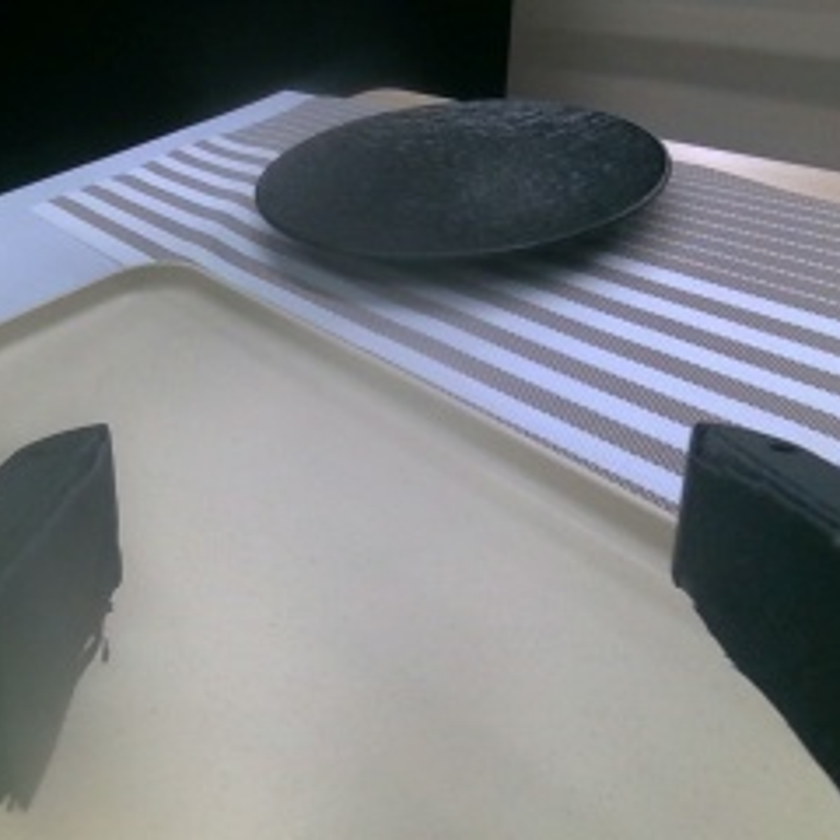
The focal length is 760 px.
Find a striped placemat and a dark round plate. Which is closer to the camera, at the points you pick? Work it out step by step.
Striped placemat: at (764, 309), depth ≈ 29.3 cm
Dark round plate: at (467, 180), depth ≈ 40.9 cm
Compare the depths: 29.3 < 40.9
Closer to the camera: striped placemat
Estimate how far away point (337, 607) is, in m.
0.205
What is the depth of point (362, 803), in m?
0.163
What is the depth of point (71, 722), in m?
0.188
